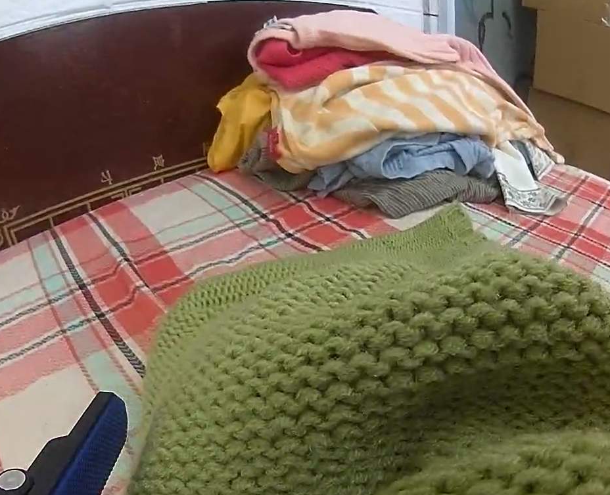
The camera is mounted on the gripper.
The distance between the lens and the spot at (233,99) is 52.2 centimetres.
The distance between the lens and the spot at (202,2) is 45.9 centimetres.
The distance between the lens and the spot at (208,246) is 38.8 centimetres.
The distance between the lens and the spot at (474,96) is 48.1 centimetres.
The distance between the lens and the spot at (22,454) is 18.2 centimetres.
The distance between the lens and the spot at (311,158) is 42.1 centimetres.
